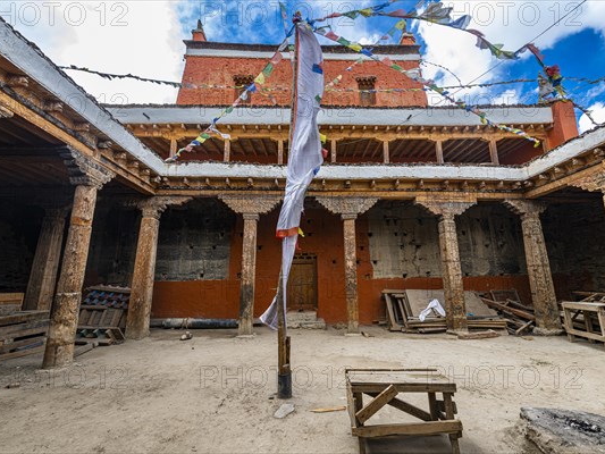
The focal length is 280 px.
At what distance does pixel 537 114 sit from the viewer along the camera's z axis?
11.1 m

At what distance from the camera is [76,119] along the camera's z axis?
19.1 feet

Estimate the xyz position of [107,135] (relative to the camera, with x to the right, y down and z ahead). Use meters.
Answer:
(-4.36, -2.05, 6.41)

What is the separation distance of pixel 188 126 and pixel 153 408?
979 centimetres

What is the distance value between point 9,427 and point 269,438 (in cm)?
311

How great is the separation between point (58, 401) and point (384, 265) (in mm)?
9973

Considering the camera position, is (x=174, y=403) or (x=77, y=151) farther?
(x=77, y=151)

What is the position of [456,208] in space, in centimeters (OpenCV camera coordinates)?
(529, -64, 940)

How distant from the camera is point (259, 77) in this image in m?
5.38

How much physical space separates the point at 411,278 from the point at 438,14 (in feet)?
30.5

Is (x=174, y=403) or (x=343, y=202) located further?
(x=343, y=202)

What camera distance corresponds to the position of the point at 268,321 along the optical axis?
4.17 m

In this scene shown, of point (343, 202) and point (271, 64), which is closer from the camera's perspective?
point (271, 64)

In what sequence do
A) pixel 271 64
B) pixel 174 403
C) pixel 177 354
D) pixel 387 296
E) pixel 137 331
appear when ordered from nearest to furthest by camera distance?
pixel 174 403
pixel 271 64
pixel 177 354
pixel 137 331
pixel 387 296

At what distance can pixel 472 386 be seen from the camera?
436cm

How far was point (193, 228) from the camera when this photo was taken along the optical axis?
37.8 ft

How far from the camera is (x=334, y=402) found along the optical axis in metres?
3.81

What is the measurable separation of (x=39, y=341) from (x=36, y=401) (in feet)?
12.8

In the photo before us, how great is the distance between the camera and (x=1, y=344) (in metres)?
6.18

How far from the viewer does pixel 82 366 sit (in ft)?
18.7

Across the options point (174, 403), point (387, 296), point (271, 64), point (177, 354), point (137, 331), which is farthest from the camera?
point (387, 296)

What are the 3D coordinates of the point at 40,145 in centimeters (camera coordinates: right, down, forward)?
(-547, -170, 603)

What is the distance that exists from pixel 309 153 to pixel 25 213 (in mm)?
12180
